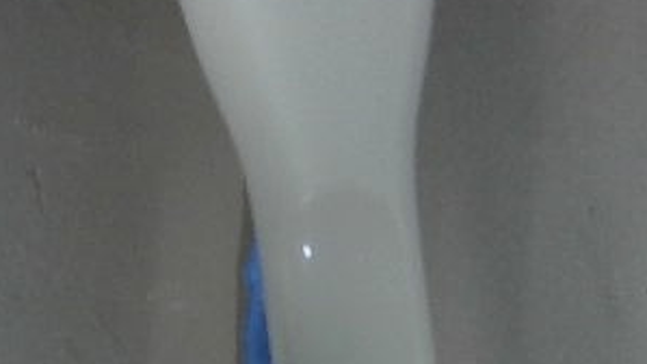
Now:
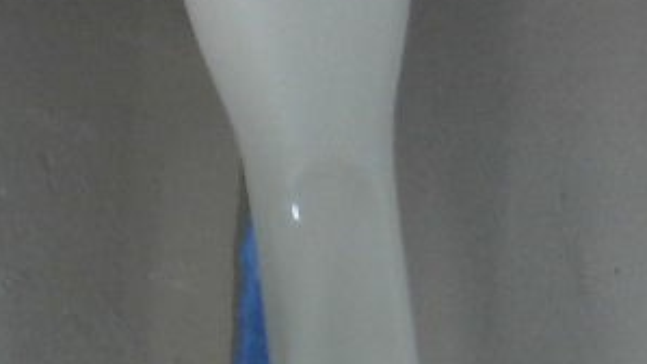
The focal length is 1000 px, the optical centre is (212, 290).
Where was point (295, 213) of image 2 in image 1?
[305, 239]
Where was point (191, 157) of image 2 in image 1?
[191, 171]
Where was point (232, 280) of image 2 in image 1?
[236, 302]
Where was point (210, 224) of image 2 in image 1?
[213, 242]
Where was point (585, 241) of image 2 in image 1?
[616, 260]
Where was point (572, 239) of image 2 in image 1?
[602, 257]
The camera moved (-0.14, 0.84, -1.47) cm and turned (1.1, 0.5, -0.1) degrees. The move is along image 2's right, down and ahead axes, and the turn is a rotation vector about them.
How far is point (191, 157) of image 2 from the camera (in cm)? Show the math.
Same point in image 1: (191, 171)
Lens distortion: small
Without the rotation = (191, 171) rotated by (-1.1, -0.5, 0.1) degrees = (183, 190)
Parallax in y = 190 − 157 = 33 px
Pixels from centre = 190 − 290 = -100 px
Depth = (focal length × move down − pixels from centre × move ahead) ÷ parallax = (1000 × 0.84 − (-100) × (-1.47)) ÷ 33 = (840 − 147) ÷ 33 = 693 ÷ 33 = 21.0 cm
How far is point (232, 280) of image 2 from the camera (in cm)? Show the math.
Same point in image 1: (236, 302)
Lens distortion: small
Without the rotation = (236, 302) rotated by (-1.1, -0.5, 0.1) degrees = (227, 321)
Parallax in y = 321 − 280 = 41 px
Pixels from centre = 321 − 290 = 31 px
Depth = (focal length × move down − pixels from centre × move ahead) ÷ parallax = (1000 × 0.84 − 31 × (-1.47)) ÷ 41 = (840 − (-45.57)) ÷ 41 = 885.57 ÷ 41 = 21.6 cm
